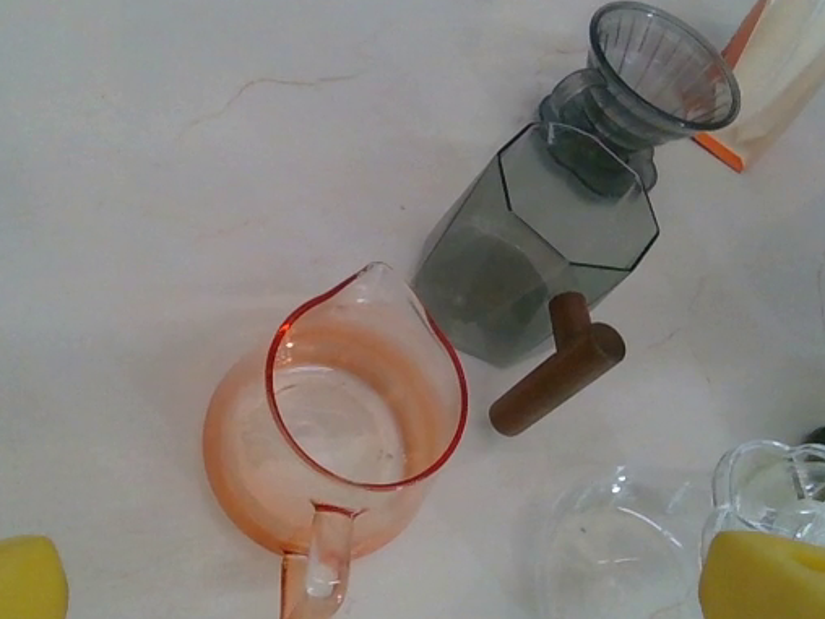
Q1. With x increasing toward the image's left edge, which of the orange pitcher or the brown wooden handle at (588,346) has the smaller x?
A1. The brown wooden handle.

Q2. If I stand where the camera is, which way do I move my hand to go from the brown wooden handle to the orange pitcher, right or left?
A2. Left.

